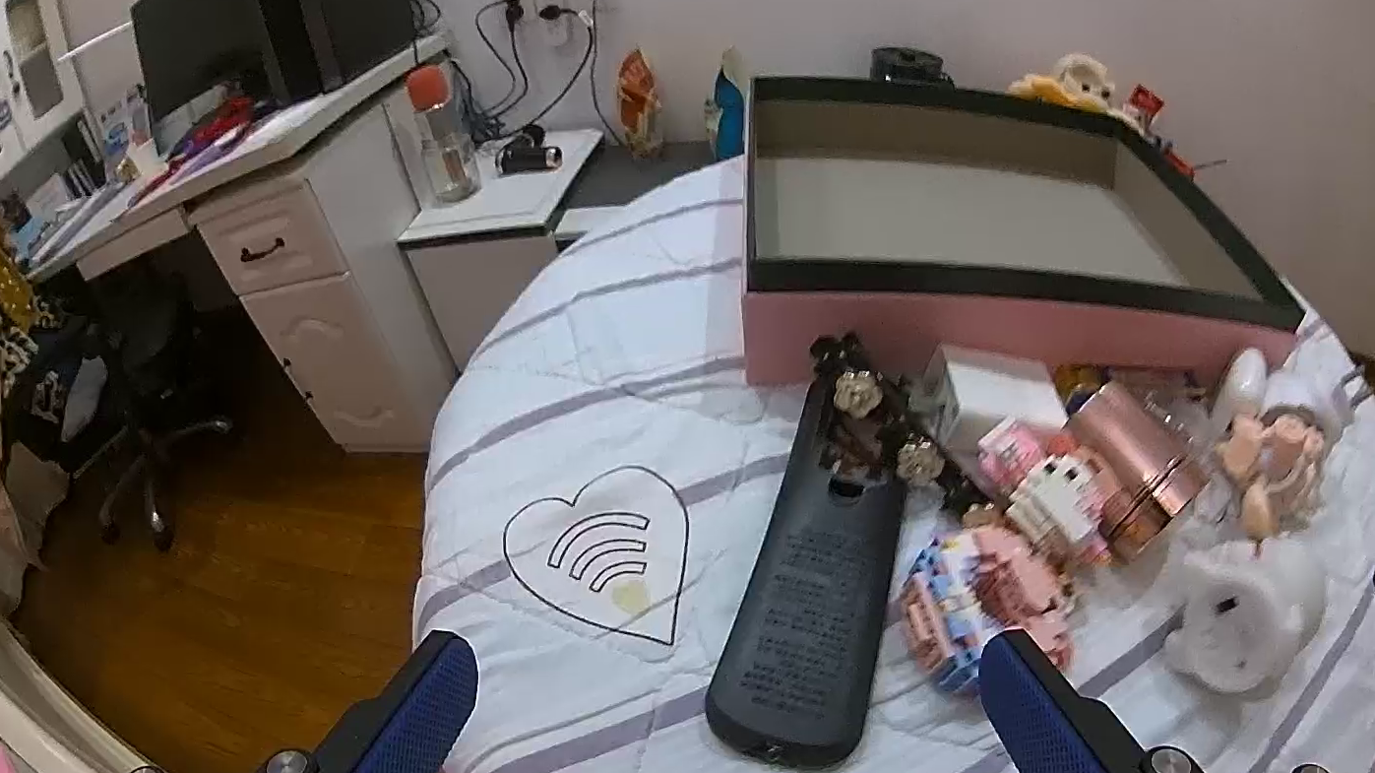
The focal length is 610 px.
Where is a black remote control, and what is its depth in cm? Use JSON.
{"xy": [794, 673], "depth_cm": 16.0}
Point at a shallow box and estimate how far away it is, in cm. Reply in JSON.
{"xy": [909, 215], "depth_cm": 31.9}
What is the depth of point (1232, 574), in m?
0.135
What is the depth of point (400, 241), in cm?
91.0
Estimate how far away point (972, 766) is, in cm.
14.6
